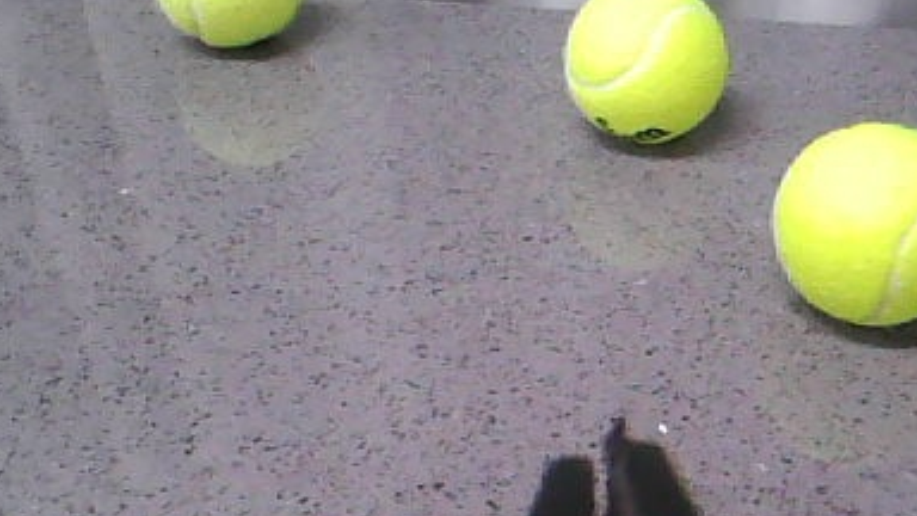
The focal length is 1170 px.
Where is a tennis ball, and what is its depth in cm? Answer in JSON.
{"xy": [877, 206], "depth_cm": 36.1}
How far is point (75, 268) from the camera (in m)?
0.415
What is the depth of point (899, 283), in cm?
36.4
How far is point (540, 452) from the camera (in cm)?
34.4
